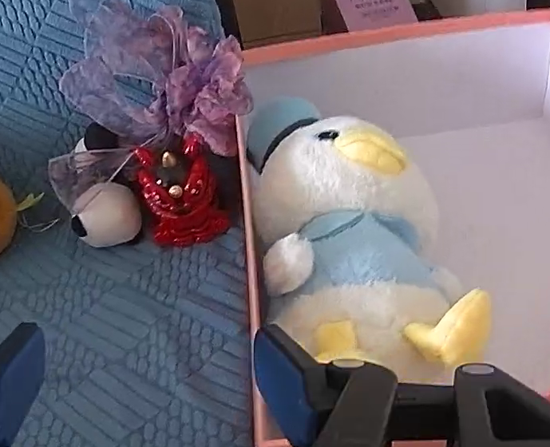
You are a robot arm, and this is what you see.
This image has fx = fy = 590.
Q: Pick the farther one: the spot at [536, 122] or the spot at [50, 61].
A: spot at [536, 122]
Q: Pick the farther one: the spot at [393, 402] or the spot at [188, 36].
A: spot at [188, 36]
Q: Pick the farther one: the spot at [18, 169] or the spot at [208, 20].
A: spot at [18, 169]
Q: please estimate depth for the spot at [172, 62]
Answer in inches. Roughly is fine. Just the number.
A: 16
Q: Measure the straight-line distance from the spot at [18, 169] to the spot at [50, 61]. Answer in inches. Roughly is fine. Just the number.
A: 5
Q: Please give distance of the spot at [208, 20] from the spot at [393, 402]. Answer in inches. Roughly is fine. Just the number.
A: 15
